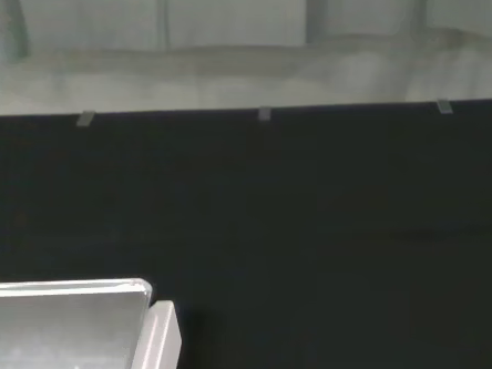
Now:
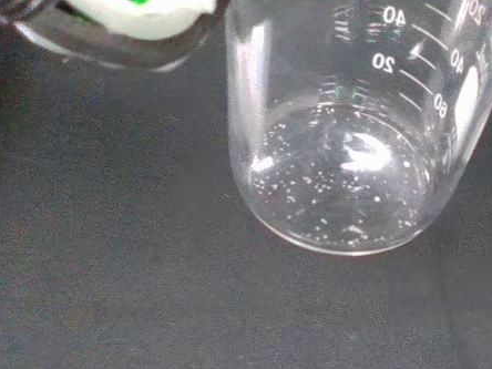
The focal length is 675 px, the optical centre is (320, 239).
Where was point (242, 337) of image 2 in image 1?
out of view
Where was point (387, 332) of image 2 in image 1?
out of view
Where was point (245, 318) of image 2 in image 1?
out of view
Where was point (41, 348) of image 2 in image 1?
out of view
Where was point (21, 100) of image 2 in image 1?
out of view
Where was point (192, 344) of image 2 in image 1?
out of view
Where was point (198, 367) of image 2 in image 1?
out of view
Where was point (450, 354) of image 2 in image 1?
out of view
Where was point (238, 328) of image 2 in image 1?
out of view
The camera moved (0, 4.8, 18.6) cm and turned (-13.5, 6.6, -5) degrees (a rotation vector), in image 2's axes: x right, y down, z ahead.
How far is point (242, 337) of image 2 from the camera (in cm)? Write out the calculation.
In image 1: out of view, so can't triangulate
Depth ≈ 31.3 cm
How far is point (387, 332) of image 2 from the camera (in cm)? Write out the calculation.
In image 1: out of view, so can't triangulate
Depth ≈ 32.4 cm
